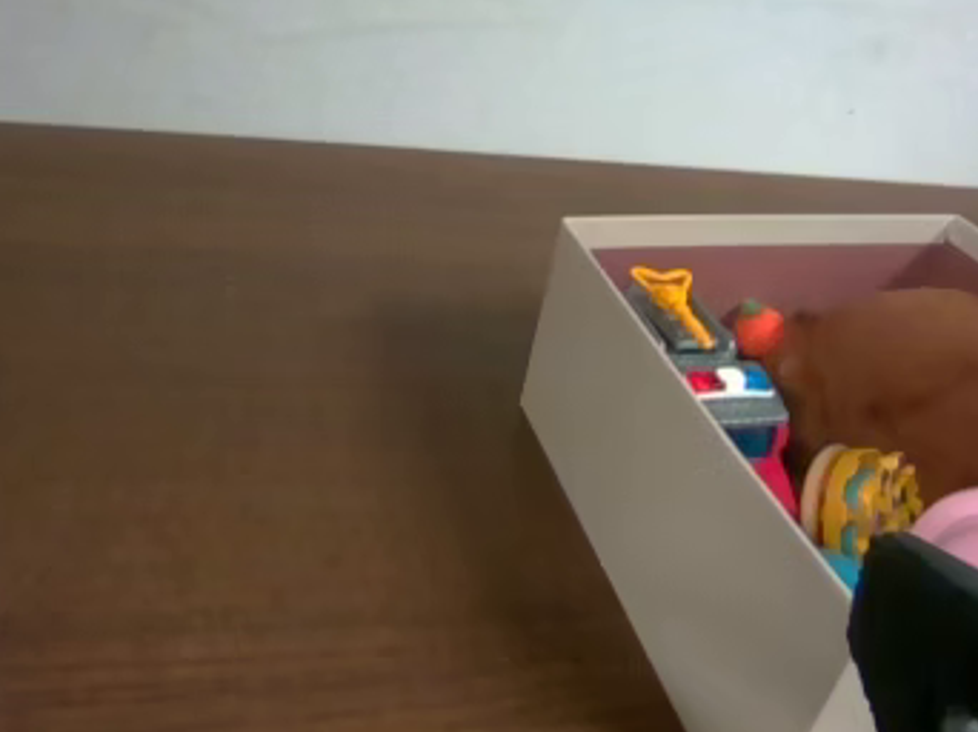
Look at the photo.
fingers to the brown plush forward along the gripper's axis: 8.4 inches
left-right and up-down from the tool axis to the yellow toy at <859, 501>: right: 5.8 inches, down: 5.4 inches
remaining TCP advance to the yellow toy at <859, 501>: 6.8 inches
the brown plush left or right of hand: right
